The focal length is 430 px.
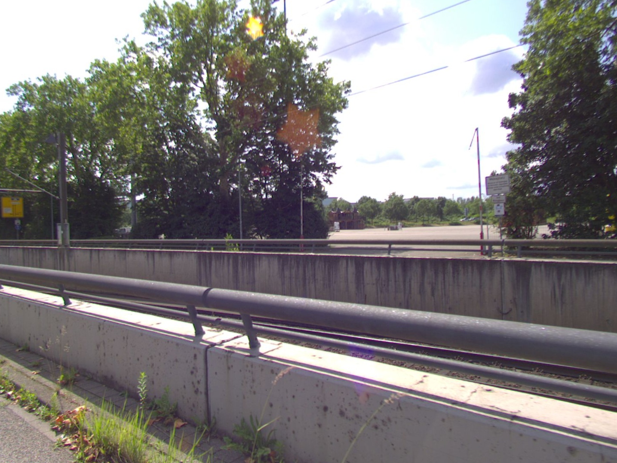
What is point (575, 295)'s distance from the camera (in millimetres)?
8440

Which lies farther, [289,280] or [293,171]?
[293,171]

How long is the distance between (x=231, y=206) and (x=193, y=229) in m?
3.74

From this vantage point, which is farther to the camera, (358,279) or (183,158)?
(183,158)

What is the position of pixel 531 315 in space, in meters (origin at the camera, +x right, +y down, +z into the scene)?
(4.42, 1.62, 8.88)

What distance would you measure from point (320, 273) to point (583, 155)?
39.4 feet

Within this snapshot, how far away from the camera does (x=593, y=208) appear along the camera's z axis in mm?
17267

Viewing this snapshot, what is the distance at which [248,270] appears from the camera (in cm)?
1371

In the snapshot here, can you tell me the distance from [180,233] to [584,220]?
1017 inches

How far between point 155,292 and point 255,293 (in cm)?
574

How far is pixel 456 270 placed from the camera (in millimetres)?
9711

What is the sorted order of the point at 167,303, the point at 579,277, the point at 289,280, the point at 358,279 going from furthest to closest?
the point at 167,303 > the point at 289,280 > the point at 358,279 > the point at 579,277

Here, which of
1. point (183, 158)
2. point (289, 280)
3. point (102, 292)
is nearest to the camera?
point (289, 280)

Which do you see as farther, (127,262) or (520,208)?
(520,208)

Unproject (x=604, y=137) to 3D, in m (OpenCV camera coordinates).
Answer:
(10.32, -3.20, 15.77)

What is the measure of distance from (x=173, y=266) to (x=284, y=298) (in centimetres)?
562

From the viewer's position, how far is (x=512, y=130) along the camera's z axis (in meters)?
21.2

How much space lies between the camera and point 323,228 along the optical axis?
2761 cm

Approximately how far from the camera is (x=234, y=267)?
1405cm

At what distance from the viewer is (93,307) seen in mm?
16859

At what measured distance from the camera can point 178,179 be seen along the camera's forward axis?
112ft

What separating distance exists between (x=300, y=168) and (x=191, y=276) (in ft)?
39.8

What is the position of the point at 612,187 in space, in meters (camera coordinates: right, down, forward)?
(11.96, -1.70, 17.83)
